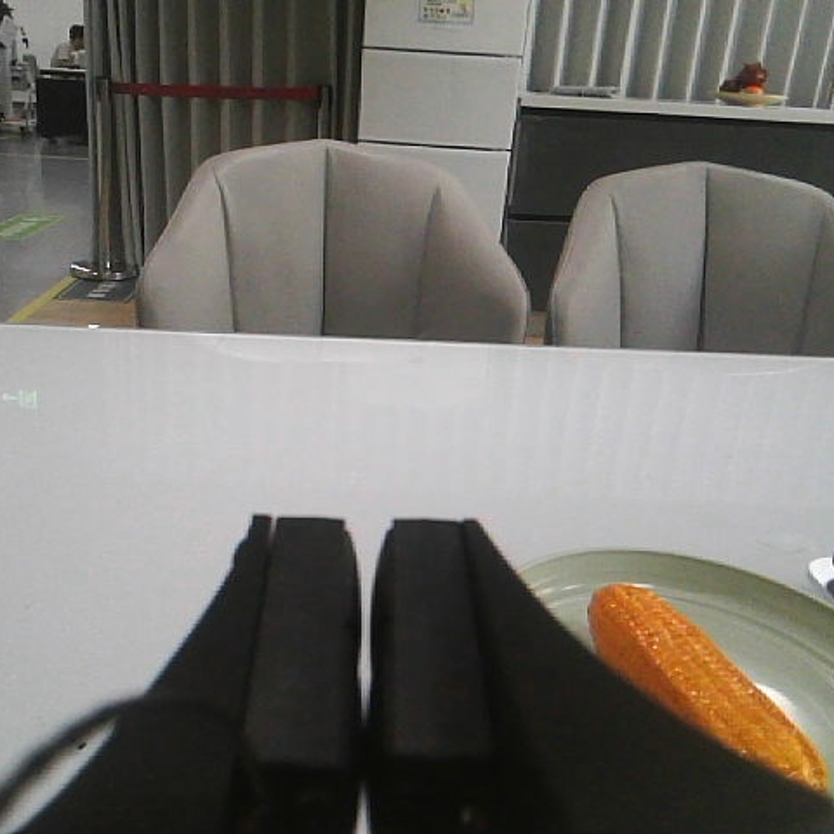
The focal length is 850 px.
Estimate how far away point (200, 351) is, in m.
0.820
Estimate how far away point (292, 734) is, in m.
0.074
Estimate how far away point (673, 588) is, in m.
0.452
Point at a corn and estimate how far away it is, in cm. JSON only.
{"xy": [654, 647], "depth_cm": 36.0}
